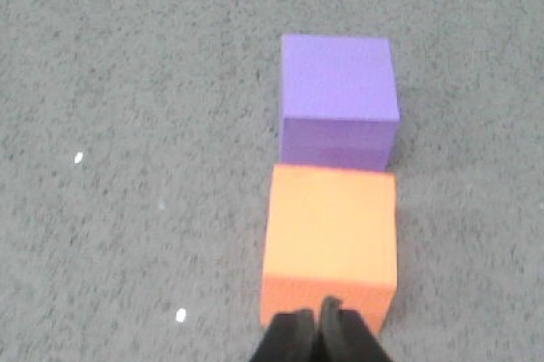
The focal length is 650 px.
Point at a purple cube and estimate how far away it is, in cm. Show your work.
Position in the image: (338, 92)
Edges: (283, 101), (398, 103)
Apparent size = √((398 − 283)² + (103 − 101)²) = 115 px
Actual size ≈ 6.1 cm
Distance from the camera = focal length × actual size ÷ apparent size = 650 × 6.1 ÷ 115 = 34.5 cm
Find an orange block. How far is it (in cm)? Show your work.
Position in the image: (330, 229)
Edges: (266, 244), (395, 253)
Apparent size = √((395 − 266)² + (253 − 244)²) = 129 px
Actual size ≈ 5.9 cm
Distance from the camera = focal length × actual size ÷ apparent size = 650 × 5.9 ÷ 129 = 29.7 cm
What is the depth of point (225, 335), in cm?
33.3
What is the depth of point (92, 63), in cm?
43.0
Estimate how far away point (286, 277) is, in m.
0.290
